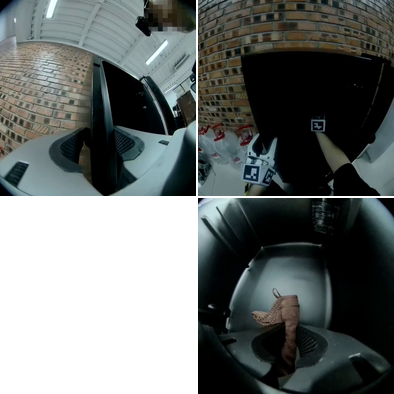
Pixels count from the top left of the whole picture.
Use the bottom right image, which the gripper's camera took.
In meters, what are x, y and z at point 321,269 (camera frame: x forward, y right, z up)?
(0.156, 0.075, 0.077)

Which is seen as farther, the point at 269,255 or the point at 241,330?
the point at 269,255

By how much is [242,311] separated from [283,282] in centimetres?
15.5

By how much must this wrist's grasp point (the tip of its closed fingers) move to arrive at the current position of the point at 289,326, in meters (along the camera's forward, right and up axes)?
(-0.012, 0.005, -0.002)

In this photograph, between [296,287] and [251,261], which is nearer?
[296,287]

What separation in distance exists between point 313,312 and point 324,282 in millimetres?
83

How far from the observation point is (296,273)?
0.156m

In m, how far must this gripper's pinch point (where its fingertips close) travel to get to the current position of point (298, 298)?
0.059

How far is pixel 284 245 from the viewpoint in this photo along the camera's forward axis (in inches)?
7.69

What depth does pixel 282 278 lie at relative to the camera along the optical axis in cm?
15.3

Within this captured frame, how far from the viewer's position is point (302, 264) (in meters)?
0.164

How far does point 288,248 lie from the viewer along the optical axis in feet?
0.622

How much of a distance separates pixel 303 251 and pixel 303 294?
169 mm

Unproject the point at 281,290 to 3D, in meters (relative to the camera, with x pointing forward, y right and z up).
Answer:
(0.144, -0.038, 0.015)

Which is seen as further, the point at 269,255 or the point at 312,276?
the point at 269,255

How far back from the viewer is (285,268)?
0.162m

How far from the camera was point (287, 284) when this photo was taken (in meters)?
0.148

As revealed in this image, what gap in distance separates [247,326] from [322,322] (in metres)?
0.197

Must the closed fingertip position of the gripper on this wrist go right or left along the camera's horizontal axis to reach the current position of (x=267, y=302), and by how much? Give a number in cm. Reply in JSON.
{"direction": "left", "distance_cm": 5.5}

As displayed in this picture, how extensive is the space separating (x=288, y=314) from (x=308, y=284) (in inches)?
3.53

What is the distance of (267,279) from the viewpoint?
0.155 m

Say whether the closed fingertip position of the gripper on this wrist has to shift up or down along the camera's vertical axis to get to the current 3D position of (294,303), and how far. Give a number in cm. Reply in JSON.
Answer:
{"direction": "up", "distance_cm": 3.8}

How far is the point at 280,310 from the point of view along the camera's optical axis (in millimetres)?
99

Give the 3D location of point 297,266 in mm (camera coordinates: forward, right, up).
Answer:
(162, 7, 88)

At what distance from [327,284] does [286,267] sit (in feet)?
0.419
